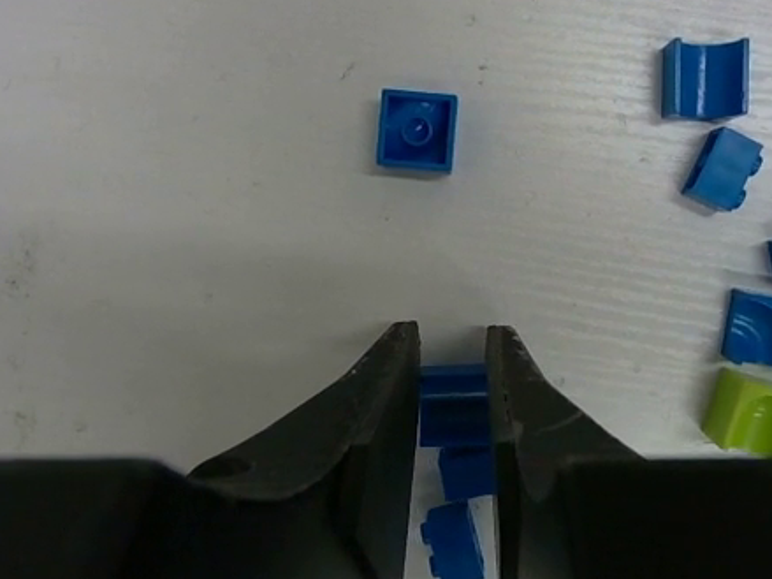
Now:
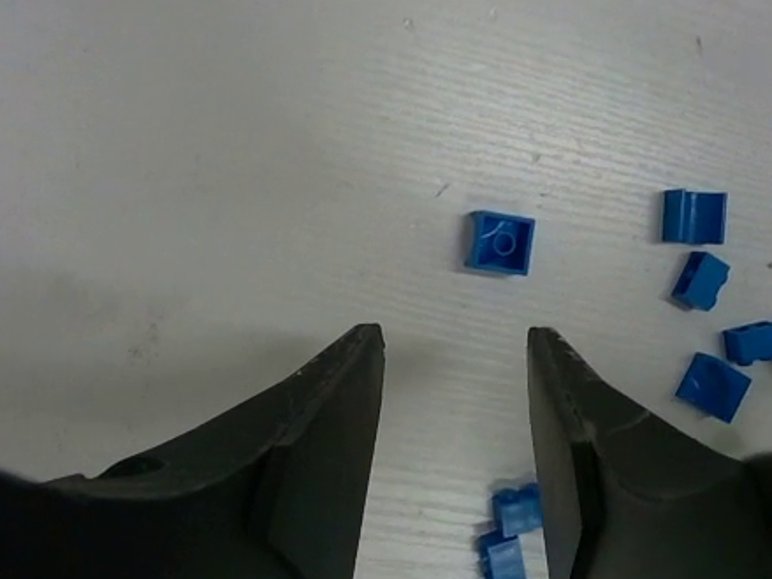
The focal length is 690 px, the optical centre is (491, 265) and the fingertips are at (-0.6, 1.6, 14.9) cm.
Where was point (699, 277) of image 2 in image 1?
[713, 164]
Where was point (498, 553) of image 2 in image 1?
[442, 530]
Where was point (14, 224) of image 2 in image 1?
out of view
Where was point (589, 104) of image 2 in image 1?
out of view
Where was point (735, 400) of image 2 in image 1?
out of view
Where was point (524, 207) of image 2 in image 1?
[455, 85]
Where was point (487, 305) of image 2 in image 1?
[411, 216]
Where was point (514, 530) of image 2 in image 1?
[459, 496]
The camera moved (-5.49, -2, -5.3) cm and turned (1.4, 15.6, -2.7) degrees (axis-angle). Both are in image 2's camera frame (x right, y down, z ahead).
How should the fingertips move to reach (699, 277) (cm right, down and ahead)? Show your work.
In image 1: (713, 164)
Lens distortion: small
Without the rotation = (713, 164) rotated by (-1.4, -15.6, 2.7) degrees = (521, 191)
Parallax in x = 521 − 699 = -178 px
Pixels from centre = 521 − 491 = 30 px
Depth = (focal length × move right − pixels from centre × move ahead) / parallax = (690 × (-5.49) − 30 × (-5.3)) / (-178) = (-3788.1 − (-159)) / (-178) = -3629.1 / (-178) = 20.4 cm
Right of the camera = (x − centre x) × depth / focal length = (699 − 491) × 20.4 / 690 = 6.1 cm
Down from the camera = (y − centre y) × depth / focal length = (277 − 265) × 20.4 / 690 = 0.4 cm
Offset = (right, down, depth) − fingertips = (6.1, 0.4, 20.4) − (-0.6, 1.6, 14.9) = (6.7, -1.2, 5.5) cm
Would closing now pinch that exact spot? no
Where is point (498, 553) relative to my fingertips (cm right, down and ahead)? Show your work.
In image 1: (442, 530)
Lens distortion: small
Without the rotation = (442, 530) rotated by (-1.4, -15.6, 2.7) degrees = (229, 559)
Parallax in x = 229 − 498 = -269 px
Pixels from centre = 229 − 491 = -262 px
Depth = (focal length × move right − pixels from centre × move ahead) / parallax = (690 × (-5.49) − (-262) × (-5.3)) / (-269) = (-3788.1 − 1388.6) / (-269) = -5176.7 / (-269) = 19.2 cm
Right of the camera = (x − centre x) × depth / focal length = (498 − 491) × 19.2 / 690 = 0.2 cm
Down from the camera = (y − centre y) × depth / focal length = (553 − 265) × 19.2 / 690 = 8.0 cm
Offset = (right, down, depth) − fingertips = (0.2, 8.0, 19.2) − (-0.6, 1.6, 14.9) = (0.8, 6.4, 4.3) cm
Would closing now pinch that exact spot? no
